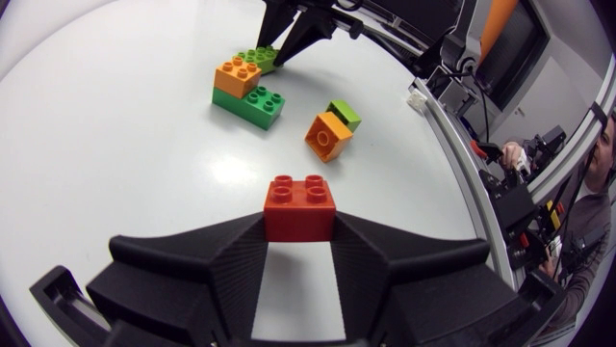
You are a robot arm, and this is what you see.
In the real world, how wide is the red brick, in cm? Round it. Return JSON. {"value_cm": 3}
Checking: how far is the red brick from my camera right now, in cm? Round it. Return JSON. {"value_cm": 10}
